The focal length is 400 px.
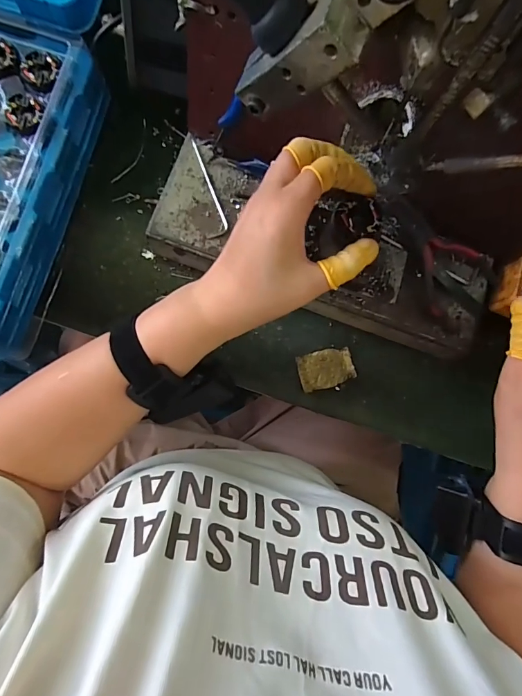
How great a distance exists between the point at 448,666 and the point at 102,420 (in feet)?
0.827

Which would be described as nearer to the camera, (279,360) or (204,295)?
(204,295)

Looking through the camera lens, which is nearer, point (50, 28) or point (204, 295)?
point (204, 295)

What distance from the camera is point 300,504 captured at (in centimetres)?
28.8

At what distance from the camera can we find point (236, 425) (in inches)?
25.35

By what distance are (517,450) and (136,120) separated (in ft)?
1.484

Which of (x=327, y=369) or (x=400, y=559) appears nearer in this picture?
(x=400, y=559)

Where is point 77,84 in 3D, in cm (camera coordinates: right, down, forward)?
(-15.2, -21.9, 32.8)

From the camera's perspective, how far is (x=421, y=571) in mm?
260

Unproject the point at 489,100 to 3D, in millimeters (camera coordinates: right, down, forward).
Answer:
(91, -98, 157)

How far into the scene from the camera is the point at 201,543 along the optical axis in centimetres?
22.7

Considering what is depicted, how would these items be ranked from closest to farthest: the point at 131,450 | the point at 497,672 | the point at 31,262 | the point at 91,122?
the point at 497,672
the point at 31,262
the point at 91,122
the point at 131,450

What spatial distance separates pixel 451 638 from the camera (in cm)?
22.4

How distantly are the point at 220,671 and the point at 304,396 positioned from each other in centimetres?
22.3

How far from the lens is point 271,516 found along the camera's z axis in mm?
270

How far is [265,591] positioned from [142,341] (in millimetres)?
168

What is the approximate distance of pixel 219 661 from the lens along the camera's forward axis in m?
0.181

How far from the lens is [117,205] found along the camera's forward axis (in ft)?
1.244

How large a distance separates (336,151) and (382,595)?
28.2 cm

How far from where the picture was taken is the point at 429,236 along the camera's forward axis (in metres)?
0.325

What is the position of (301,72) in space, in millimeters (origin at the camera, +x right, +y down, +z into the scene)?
(17, -113, 162)

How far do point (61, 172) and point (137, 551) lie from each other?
29.6 centimetres

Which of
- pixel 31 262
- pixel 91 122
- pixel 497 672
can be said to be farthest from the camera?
pixel 91 122
